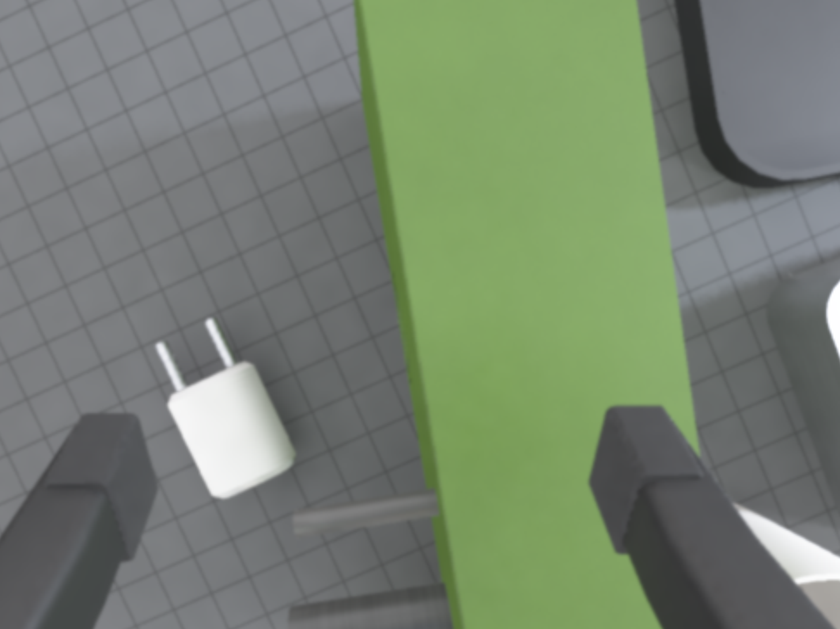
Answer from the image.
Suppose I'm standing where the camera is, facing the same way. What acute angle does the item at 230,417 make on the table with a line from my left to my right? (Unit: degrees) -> 65
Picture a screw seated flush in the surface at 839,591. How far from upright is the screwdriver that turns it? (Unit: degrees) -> 90
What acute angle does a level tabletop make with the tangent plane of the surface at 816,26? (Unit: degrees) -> 0
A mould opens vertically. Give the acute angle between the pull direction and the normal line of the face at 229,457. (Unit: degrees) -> 0
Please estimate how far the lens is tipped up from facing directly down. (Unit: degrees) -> 4
